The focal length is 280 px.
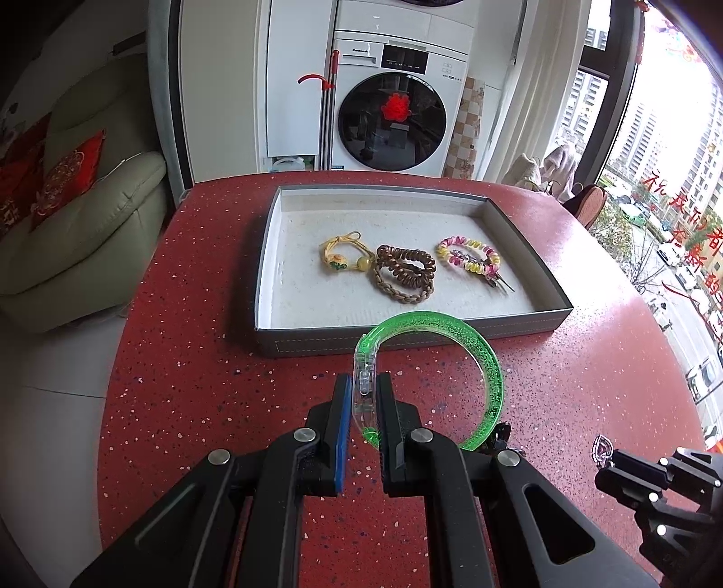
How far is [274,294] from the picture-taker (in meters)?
0.241

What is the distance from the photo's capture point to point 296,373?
0.197m

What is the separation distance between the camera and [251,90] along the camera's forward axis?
0.617m

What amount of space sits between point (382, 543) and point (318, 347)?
0.469 feet

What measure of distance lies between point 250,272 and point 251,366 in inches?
4.17

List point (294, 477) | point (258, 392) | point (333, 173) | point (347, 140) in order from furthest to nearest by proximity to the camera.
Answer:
point (347, 140)
point (333, 173)
point (258, 392)
point (294, 477)

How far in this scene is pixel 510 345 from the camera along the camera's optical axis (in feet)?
0.765

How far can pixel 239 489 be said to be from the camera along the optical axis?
2.42 inches

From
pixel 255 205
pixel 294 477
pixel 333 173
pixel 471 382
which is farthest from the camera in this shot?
pixel 333 173

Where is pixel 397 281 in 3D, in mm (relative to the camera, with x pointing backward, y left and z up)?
(-261, -31, 26)

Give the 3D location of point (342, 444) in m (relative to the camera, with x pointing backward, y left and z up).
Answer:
(-0.081, 0.007, -0.043)

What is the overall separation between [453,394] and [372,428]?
0.352 feet

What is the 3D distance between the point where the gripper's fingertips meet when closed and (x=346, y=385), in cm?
2.1

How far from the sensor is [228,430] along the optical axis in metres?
0.162

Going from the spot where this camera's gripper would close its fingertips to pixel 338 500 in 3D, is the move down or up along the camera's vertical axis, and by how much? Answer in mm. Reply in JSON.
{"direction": "down", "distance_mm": 83}

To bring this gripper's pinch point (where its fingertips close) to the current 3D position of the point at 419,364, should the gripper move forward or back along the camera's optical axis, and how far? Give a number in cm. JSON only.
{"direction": "forward", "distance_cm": 8.2}

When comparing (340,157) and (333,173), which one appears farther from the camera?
(340,157)

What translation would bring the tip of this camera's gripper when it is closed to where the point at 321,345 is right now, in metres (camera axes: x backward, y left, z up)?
(-0.064, 0.030, 0.009)

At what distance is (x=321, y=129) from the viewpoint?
0.871m

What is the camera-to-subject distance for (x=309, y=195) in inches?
12.47

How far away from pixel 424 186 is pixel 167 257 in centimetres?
40.0

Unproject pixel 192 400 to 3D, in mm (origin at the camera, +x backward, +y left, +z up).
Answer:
(-171, 128, -68)

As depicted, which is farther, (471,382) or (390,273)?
(390,273)

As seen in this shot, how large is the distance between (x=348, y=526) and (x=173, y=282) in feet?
0.887

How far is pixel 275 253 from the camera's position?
0.273m

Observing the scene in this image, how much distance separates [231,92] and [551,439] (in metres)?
1.064

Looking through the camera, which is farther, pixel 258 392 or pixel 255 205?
pixel 255 205
